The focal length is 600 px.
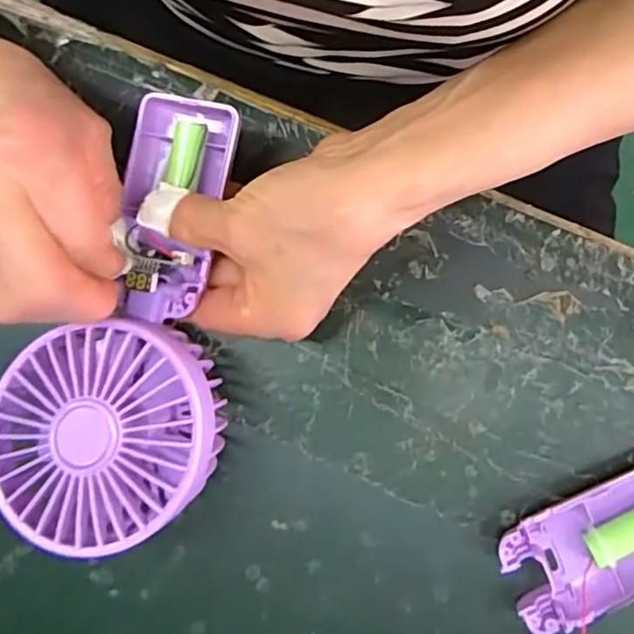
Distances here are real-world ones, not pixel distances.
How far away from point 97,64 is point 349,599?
0.28m

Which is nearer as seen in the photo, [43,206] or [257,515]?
[43,206]

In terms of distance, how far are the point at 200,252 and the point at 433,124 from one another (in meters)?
0.12

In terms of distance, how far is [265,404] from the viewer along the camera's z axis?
29.5 centimetres

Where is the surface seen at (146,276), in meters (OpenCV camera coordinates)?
(-0.068, -0.019, 0.266)

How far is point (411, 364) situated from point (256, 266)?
0.300ft

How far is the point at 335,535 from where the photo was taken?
28.9 centimetres

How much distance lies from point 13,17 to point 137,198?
135 mm

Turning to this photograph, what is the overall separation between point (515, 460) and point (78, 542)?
0.18 m

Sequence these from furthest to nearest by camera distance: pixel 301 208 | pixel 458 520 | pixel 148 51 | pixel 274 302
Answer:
pixel 148 51, pixel 458 520, pixel 274 302, pixel 301 208

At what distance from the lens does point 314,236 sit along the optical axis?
220 millimetres

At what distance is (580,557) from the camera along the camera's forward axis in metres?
0.26

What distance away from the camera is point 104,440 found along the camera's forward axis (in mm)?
257

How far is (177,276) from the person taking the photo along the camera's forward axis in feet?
0.92

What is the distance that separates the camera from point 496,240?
27.8 centimetres

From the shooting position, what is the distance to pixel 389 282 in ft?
0.94

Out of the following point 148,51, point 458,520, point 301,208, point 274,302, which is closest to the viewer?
point 301,208

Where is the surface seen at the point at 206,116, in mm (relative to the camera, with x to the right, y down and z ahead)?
(-48, -90, 268)

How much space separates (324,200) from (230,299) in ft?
0.23

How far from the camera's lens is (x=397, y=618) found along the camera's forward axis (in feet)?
0.94

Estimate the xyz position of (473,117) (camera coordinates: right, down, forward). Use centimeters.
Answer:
(6.0, -7.7, 21.7)

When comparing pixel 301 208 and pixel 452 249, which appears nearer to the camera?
pixel 301 208

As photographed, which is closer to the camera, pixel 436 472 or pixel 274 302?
pixel 274 302
